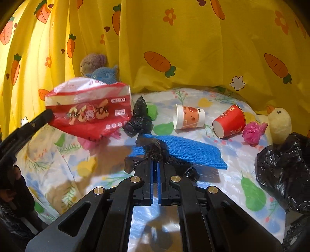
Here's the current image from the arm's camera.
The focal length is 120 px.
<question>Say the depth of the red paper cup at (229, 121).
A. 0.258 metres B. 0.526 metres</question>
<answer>A.</answer>
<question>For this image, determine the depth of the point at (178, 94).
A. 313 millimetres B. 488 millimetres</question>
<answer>B.</answer>
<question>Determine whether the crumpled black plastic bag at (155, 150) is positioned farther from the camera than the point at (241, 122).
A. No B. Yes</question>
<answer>A.</answer>
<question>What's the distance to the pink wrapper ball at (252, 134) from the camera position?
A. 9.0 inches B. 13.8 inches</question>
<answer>A.</answer>
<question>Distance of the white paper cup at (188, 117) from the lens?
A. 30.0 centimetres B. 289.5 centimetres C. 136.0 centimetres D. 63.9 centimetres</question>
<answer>A.</answer>
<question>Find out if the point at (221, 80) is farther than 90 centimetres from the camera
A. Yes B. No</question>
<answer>B.</answer>
